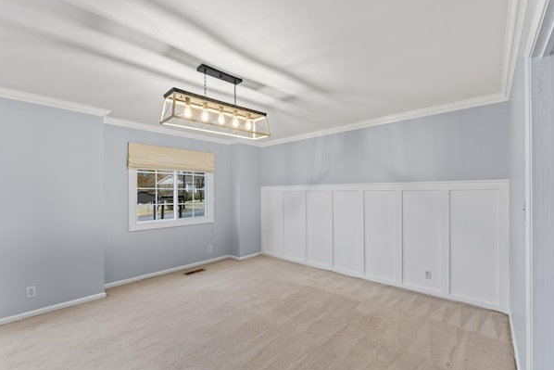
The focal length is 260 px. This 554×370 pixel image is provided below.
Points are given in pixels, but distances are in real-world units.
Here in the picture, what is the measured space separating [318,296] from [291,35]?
3.05 m

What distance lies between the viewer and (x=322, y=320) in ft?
9.39

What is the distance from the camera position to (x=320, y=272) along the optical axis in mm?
4539

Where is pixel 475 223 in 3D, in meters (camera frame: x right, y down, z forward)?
(2.40, 0.47, 3.20)

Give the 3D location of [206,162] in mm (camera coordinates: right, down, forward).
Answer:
(-1362, -425, 5091)

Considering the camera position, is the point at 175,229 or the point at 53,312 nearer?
the point at 53,312

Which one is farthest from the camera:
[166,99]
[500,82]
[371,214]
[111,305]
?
[371,214]

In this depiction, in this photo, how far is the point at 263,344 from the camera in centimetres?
241

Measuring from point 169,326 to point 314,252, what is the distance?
279 cm

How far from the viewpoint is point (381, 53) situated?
2.12m

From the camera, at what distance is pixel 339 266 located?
449cm

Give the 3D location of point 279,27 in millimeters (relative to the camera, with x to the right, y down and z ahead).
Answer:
(16, -1054, 1784)

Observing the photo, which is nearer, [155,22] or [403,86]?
[155,22]

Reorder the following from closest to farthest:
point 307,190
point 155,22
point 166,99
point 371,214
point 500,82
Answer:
point 155,22, point 166,99, point 500,82, point 371,214, point 307,190

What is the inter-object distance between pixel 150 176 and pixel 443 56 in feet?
13.9

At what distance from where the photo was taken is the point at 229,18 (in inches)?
66.5

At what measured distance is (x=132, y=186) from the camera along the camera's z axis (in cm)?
415

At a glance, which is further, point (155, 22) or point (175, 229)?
point (175, 229)

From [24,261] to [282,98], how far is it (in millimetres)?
3441

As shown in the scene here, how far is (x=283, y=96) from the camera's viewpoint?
305 centimetres

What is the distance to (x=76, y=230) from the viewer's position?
10.9 feet

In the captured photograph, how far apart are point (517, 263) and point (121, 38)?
135 inches

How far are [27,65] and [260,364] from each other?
10.5 ft
